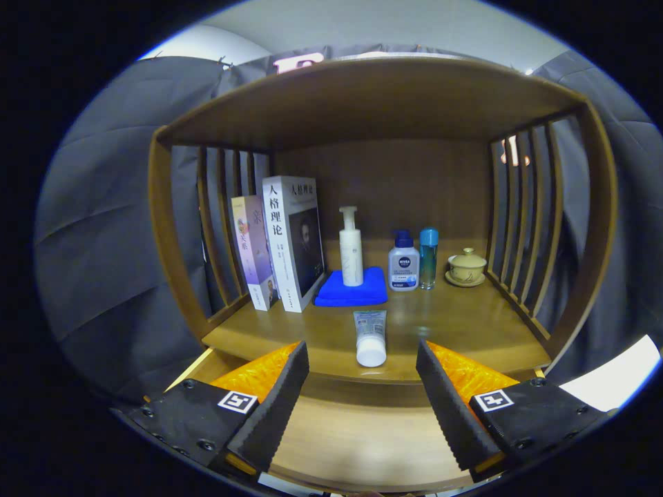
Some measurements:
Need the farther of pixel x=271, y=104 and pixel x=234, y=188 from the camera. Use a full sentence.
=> Of pixel x=271, y=104 and pixel x=234, y=188, the one sitting further away is pixel x=234, y=188.
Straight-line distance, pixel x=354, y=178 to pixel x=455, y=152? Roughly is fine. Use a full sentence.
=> The estimated distance from pixel x=455, y=152 to pixel x=354, y=178 is 24 centimeters.
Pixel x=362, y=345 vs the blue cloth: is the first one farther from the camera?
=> no
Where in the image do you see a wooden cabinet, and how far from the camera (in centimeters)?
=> x=374, y=97, 22 centimeters
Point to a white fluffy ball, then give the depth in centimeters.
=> I'd need a view that shows the white fluffy ball, and this one doesn't.
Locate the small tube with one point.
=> x=369, y=337
